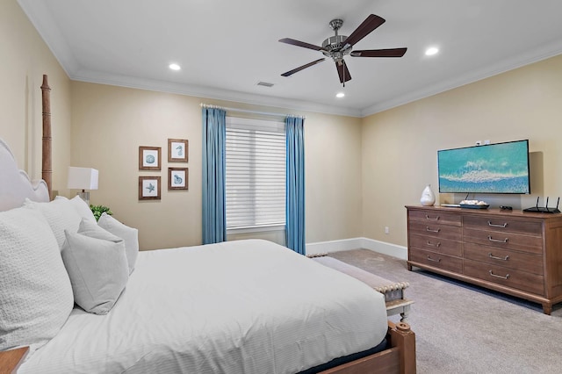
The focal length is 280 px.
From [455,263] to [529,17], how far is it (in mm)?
2713

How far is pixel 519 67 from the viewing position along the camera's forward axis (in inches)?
132

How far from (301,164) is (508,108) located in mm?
2939

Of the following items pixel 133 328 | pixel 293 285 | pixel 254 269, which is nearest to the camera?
pixel 133 328

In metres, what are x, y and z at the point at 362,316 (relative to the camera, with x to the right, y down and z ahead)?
(0.44, 0.70, 1.50)

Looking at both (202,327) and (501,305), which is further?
(501,305)

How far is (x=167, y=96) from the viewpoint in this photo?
4082mm

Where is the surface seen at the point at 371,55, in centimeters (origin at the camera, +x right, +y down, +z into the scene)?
(83, -121, 256)

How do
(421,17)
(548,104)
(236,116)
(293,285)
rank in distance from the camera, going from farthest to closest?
1. (236,116)
2. (548,104)
3. (421,17)
4. (293,285)

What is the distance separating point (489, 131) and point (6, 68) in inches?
196

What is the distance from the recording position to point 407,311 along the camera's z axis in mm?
2133

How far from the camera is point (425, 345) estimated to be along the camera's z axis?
2211 mm

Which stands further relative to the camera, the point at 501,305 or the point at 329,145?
the point at 329,145

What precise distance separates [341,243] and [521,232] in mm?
2927

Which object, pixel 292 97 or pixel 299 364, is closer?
pixel 299 364

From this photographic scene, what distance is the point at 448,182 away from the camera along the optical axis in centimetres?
400

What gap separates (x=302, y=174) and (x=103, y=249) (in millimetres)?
3795

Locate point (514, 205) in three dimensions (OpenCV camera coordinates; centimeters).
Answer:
(286, 23, 341)

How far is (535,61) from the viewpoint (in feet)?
10.5

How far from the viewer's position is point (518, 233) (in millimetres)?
2930

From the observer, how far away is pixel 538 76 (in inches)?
125

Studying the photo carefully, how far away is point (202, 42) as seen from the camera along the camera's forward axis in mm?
2936

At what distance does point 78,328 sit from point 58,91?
300 cm
